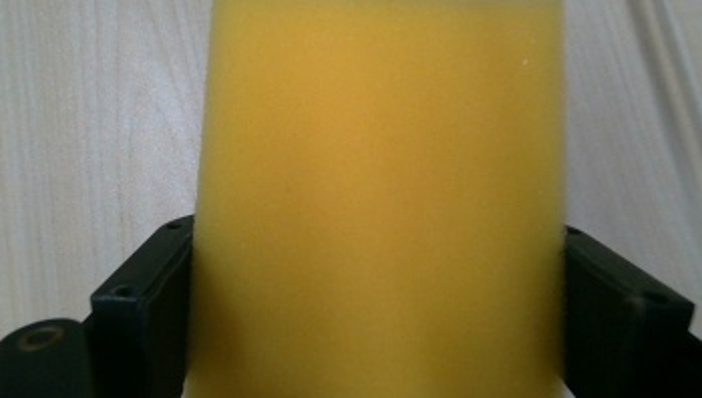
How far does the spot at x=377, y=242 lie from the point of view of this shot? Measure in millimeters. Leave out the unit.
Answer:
70
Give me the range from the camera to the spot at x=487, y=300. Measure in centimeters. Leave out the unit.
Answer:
7.0
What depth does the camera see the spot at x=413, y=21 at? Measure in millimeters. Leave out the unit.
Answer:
74
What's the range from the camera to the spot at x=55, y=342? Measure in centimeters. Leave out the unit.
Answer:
5.8
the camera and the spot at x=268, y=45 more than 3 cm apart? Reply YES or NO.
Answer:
YES
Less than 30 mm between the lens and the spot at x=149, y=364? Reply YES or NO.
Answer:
NO
